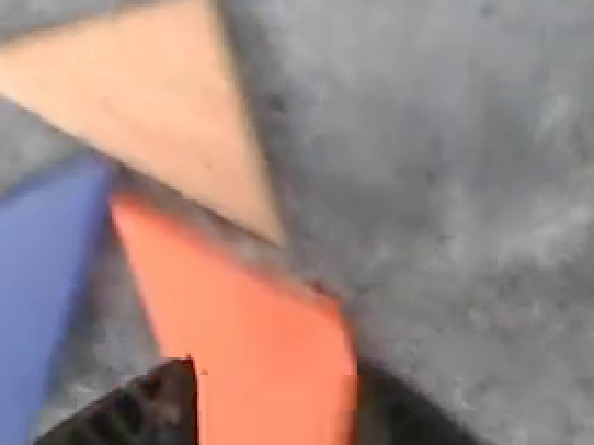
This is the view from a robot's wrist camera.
Point (209, 49) is how far from the camera? Reply in plain English.
I'd say 118 millimetres.
please estimate depth for the tan triangle located at (141, 95)
Reply in plain English.
Roughly 121 millimetres from the viewpoint.
depth check: point (314, 443) beyond point (174, 55)? Answer yes or no.
yes
Depth estimate for point (551, 36), please. Reply in plain English.
128 millimetres, roughly.
Report the depth value at point (527, 18). Reply in plain English.
About 126 millimetres from the camera.
Checking: how far is point (264, 441) from my camera right now? Reply in plain English.
Estimated at 142 millimetres.
what depth is point (505, 235) at
Reply in plain English.
I'd say 139 millimetres.
